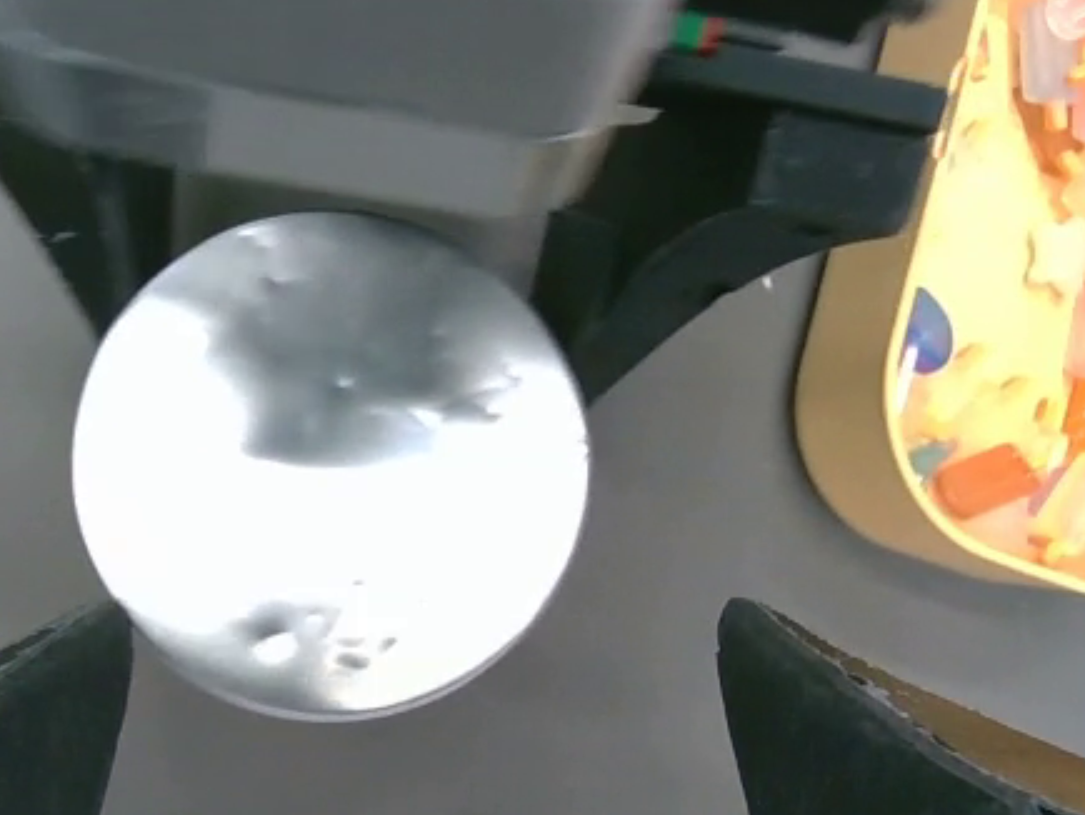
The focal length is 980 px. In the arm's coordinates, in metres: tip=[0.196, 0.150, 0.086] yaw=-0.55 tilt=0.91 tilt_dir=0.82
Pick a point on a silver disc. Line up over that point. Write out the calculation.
Silver disc: at (333, 466)
Where the gripper would land: (415, 634)
Gap right in the picture: about -0.013 m
Gap up in the picture: about 0.026 m
Picture right, in the arm's axes = (cos(yaw), sin(yaw)) = (cos(-0.55), sin(-0.55)) = (0.853, -0.523)
Picture up, in the arm's axes = (-sin(yaw), cos(yaw)) = (0.523, 0.853)
Move = gap right * picture right + gap up * picture up = -0.013 * (0.853, -0.523) + 0.026 * (0.523, 0.853) = (0.003, 0.029) m
Target = tip + move = (0.196, 0.150) + (0.003, 0.029) = (0.199, 0.179) m
Length of the move = sqrt(0.003^2 + 0.029^2) = 0.029 m
Lined up to begin with (within 0.02 m)? 0.029 >= 0.02, so no
